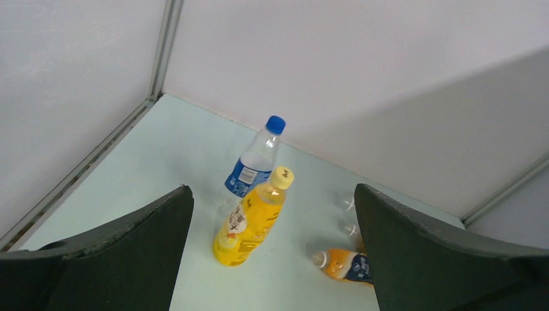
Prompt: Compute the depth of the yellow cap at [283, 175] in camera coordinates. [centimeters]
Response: 38.3 centimeters.

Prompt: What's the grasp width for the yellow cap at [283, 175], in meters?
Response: 0.029 meters.

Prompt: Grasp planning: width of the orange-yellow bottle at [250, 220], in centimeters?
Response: 6.3 centimeters.

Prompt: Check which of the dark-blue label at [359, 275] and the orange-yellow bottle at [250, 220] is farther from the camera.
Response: The dark-blue label.

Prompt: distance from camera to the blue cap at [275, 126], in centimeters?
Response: 45.0 centimeters.

